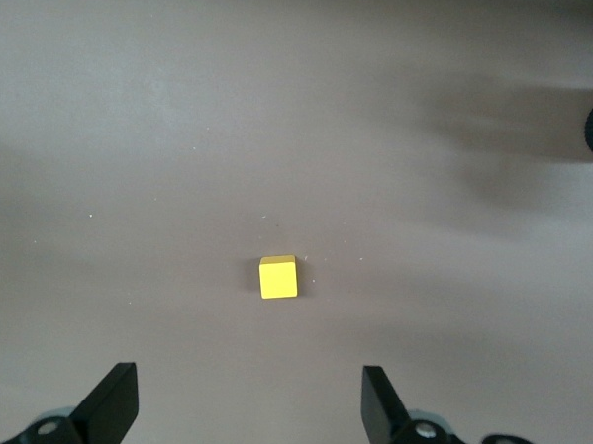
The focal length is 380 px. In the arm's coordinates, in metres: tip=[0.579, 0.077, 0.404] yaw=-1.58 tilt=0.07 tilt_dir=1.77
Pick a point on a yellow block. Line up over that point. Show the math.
Yellow block: pixel (277, 269)
Going straight down, the gripper lands at: (288, 239)
Gap right in the image ≈ -0.014 m
Gap up in the image ≈ -0.033 m
Image right, in the arm's axes = (cos(yaw), sin(yaw)) = (cos(-1.58), sin(-1.58)) = (-0.009, -1.000)
Image up, in the arm's axes = (-sin(yaw), cos(yaw)) = (1.000, -0.009)
Move = gap right × image right + gap up × image up = -0.014 × (-0.009, -1.000) + (-0.033) × (1.000, -0.009) = (-0.033, 0.014) m
Target = tip + move = (0.579, 0.077) + (-0.033, 0.014) = (0.546, 0.091) m
Length of the move = √((-0.033)² + 0.014²) = 0.036 m
Already lined up (within 0.02 m)? 0.036 ≥ 0.02, so no
